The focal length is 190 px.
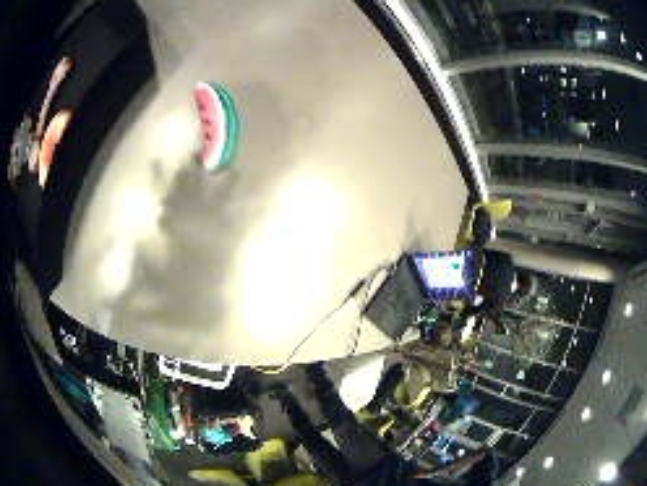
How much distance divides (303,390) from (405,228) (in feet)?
5.357

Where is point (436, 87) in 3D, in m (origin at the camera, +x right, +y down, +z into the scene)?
(0.945, -1.341, 1.174)

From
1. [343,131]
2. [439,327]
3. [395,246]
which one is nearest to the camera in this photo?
[343,131]

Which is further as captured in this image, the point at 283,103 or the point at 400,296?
the point at 400,296

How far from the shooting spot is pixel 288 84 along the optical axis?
306 millimetres

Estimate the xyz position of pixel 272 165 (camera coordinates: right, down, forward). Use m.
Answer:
(-0.098, -0.140, 0.345)

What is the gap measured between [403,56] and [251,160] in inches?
76.84

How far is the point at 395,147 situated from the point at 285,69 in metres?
0.369

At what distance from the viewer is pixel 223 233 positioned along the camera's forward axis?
32.8 centimetres

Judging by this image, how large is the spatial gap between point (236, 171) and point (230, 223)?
8.9 centimetres

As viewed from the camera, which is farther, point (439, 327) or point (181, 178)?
point (439, 327)

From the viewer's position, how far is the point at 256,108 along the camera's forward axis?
0.968 feet

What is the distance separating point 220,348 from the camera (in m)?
0.365

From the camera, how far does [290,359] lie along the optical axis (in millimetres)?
473

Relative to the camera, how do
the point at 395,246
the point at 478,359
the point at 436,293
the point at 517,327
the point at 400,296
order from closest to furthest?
the point at 395,246 < the point at 400,296 < the point at 436,293 < the point at 517,327 < the point at 478,359

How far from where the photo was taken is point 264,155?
331mm

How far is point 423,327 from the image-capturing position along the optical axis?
819 mm

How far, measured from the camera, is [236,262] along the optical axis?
1.156ft

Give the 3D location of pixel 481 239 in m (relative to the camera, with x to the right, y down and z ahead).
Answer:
(1.655, 0.006, 1.657)

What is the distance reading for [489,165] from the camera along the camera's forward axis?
95.36 inches

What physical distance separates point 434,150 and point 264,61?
0.652 meters

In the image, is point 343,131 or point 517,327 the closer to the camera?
point 343,131

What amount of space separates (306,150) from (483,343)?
216.53 inches
